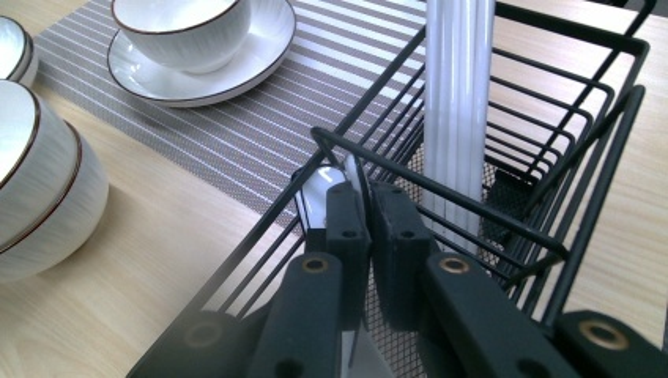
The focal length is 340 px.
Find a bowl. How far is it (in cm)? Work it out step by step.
Pixel: (188, 33)
Endpoints: (128, 37), (244, 37)
Size in pixels = 244 - 128 = 116 px
Real size ≈ 9.2 cm
Depth = focal length * real size / size in pixels = 340 * 9.2 / 116 = 27.0 cm
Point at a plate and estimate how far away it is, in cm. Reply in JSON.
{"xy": [172, 88], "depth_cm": 32.8}
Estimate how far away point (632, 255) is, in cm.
22.3
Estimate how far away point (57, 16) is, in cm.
42.2
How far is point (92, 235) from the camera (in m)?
0.258
